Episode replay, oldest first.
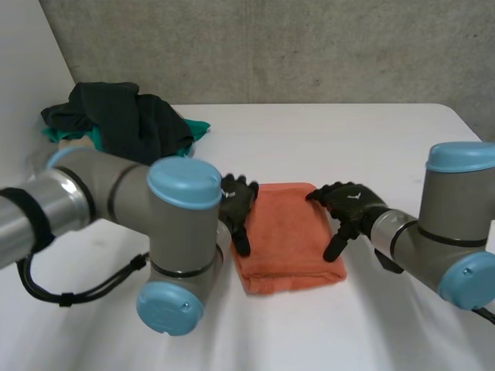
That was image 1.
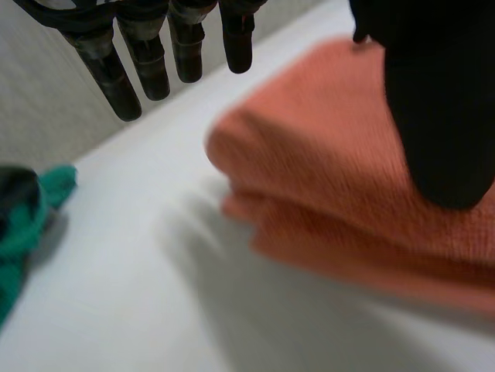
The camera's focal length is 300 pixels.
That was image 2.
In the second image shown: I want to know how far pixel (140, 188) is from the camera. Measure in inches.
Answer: It's about 13.2 inches away.
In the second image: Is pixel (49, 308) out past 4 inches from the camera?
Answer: Yes.
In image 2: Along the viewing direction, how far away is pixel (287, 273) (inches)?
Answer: 6.6 inches from the camera.
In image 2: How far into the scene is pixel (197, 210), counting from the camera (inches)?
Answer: 9.9 inches.
